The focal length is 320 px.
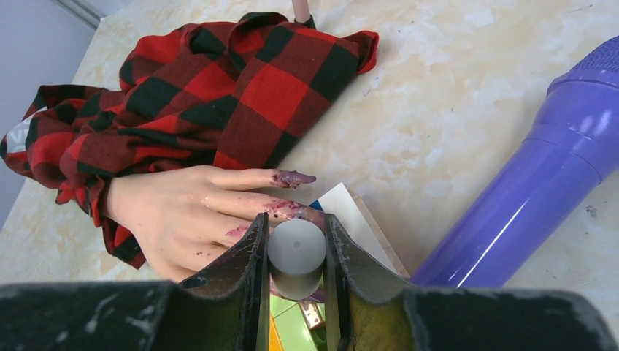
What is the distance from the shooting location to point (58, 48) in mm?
630

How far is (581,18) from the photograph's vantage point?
0.623 ft

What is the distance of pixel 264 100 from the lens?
0.766ft

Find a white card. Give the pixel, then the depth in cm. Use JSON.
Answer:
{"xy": [350, 212], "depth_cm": 18.2}

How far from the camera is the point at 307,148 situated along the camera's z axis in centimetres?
25.7

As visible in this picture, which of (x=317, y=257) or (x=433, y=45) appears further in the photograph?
(x=433, y=45)

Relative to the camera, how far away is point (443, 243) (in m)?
0.157

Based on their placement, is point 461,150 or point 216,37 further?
point 216,37

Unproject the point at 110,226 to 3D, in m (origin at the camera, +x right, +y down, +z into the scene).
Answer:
(-0.202, 0.049, 0.318)

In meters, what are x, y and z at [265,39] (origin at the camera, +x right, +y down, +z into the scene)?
(-0.039, -0.121, 0.277)

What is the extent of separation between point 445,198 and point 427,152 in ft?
0.110

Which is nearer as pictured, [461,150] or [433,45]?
[461,150]

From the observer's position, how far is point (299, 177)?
0.195 m

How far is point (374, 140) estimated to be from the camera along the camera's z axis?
9.02 inches

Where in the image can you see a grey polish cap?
(296, 252)

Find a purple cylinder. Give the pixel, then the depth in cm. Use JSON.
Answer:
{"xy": [540, 183], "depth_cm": 13.8}

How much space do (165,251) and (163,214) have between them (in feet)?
0.077

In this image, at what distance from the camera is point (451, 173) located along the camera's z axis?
0.637ft

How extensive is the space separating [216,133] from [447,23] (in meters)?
0.194

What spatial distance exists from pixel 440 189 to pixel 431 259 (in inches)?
2.13
